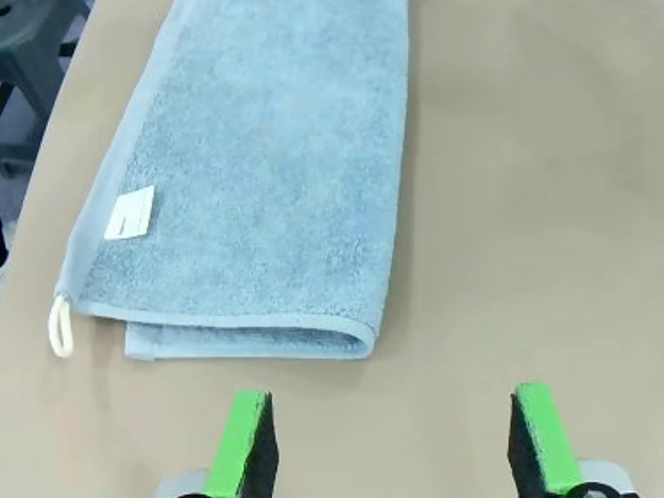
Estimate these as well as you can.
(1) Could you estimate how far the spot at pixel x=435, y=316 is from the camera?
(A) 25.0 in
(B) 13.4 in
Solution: (B) 13.4 in
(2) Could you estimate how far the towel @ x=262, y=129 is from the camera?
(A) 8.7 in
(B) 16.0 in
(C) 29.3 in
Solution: (B) 16.0 in
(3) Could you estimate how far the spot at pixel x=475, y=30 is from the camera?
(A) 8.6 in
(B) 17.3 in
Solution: (B) 17.3 in
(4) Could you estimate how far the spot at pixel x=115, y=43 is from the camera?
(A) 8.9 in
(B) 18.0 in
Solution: (B) 18.0 in
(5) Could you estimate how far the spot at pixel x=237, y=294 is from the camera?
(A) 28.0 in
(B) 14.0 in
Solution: (B) 14.0 in
